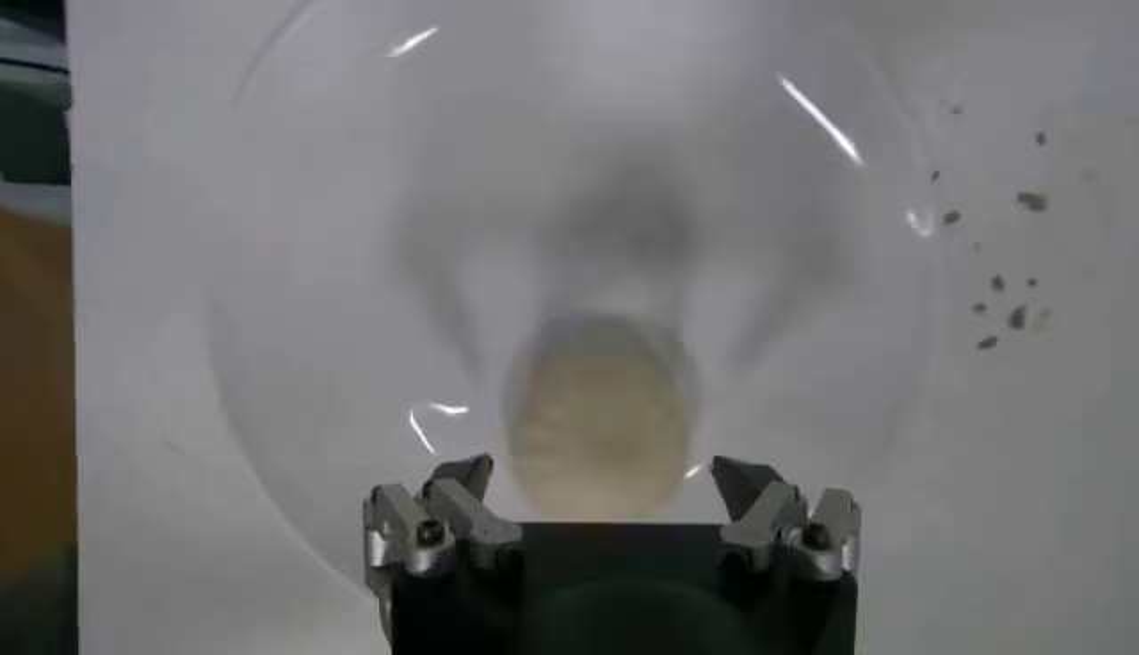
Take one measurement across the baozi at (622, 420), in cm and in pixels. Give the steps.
Actual span ≈ 8.2 cm
Edges: (511, 420), (687, 420)
Span in the image = 687 - 511 = 176 px
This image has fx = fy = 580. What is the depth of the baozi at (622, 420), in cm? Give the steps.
Distance = focal length × actual span / span in the image = 580 × 8.2 / 176 = 27.0 cm
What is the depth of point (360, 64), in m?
0.241
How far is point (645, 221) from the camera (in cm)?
26.7
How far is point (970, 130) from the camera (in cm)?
27.3
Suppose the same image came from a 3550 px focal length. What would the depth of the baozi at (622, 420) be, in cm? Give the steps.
Distance = focal length × actual span / span in the image = 3550 × 8.2 / 176 = 165.4 cm
